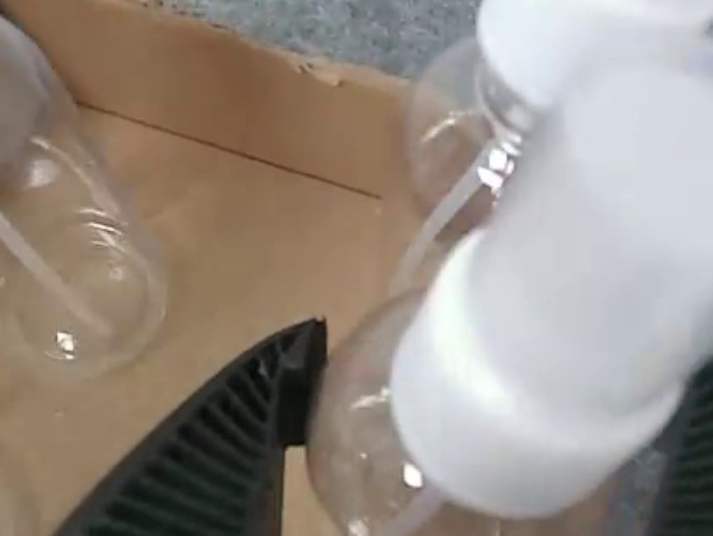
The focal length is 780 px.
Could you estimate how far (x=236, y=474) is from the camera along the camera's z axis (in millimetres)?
103

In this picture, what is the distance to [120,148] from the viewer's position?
0.313 metres

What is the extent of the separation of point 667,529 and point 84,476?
216mm

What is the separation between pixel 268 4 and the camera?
0.337 meters

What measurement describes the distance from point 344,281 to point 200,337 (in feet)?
0.175

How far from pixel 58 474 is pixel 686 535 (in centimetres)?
22.4

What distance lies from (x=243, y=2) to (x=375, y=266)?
0.137m

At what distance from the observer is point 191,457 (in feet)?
0.350

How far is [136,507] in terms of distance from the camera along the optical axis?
0.317 ft

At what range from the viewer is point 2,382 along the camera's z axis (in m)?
0.275

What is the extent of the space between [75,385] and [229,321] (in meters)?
0.053

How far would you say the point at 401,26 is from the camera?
1.078 ft

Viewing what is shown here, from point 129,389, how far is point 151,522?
0.613 feet

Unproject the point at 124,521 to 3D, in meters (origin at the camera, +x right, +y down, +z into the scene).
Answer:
(-0.026, 0.029, 0.095)

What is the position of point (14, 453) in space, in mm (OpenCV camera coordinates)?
(-108, 59, 266)

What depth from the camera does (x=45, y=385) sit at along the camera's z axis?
0.273 meters

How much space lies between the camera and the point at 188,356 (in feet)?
0.913

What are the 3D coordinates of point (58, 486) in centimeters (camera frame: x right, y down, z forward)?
(-9.3, 6.8, 26.2)
